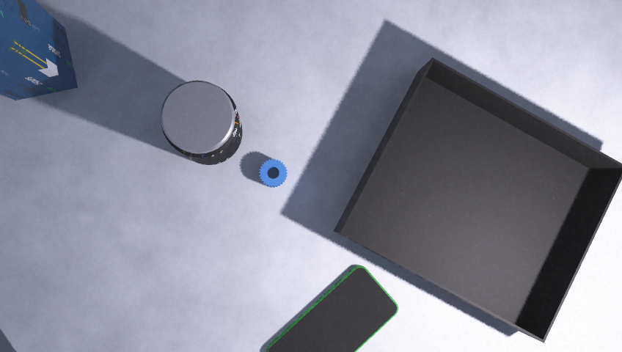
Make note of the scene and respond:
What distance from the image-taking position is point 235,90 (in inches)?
25.12

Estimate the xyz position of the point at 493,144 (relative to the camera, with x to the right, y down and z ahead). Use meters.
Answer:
(0.223, -0.038, 0.656)

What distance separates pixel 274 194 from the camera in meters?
0.63

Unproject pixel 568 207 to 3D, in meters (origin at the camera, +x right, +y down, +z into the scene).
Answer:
(0.316, 0.039, 0.659)

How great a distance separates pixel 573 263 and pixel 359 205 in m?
0.25

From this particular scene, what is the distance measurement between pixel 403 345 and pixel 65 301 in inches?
15.44

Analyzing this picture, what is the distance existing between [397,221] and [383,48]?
21.1 centimetres

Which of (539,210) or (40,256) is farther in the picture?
(539,210)

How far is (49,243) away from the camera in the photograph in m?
0.61

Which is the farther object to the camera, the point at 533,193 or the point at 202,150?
the point at 533,193

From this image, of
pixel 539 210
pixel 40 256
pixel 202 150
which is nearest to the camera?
pixel 202 150

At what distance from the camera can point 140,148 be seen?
0.62 metres

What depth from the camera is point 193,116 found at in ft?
1.70

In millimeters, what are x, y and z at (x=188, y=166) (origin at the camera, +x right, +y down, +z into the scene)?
(-144, -11, 627)

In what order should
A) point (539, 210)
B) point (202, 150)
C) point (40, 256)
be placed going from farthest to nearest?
point (539, 210), point (40, 256), point (202, 150)

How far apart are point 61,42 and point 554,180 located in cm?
60.1

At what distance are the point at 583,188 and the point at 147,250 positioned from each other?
0.53 meters

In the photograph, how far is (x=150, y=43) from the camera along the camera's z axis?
0.63 m

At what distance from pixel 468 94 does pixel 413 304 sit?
0.847 ft

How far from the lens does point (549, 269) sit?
64.7cm

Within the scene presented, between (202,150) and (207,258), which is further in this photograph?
(207,258)

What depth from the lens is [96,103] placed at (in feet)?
2.05

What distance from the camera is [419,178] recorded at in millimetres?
646
